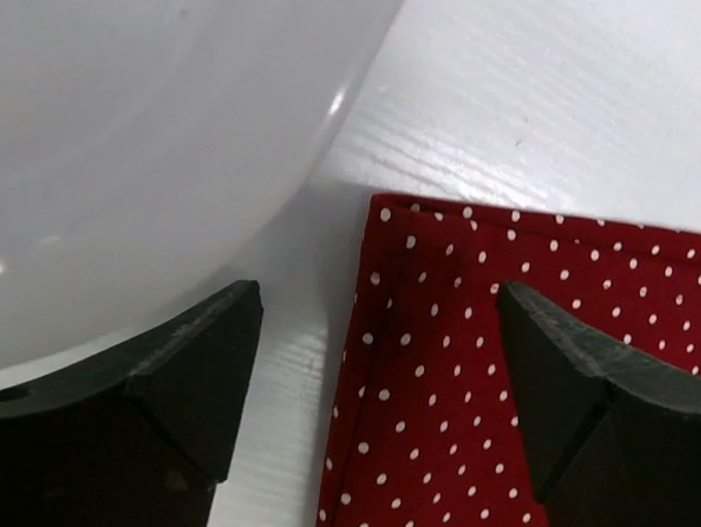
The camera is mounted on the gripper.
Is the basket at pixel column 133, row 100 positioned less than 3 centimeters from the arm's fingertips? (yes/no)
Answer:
no
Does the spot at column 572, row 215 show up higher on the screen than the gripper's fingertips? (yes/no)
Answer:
Yes.
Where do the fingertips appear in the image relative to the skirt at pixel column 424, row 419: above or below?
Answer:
The fingertips appear above the skirt at pixel column 424, row 419 in the image.
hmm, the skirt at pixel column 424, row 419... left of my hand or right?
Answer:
Should be right.
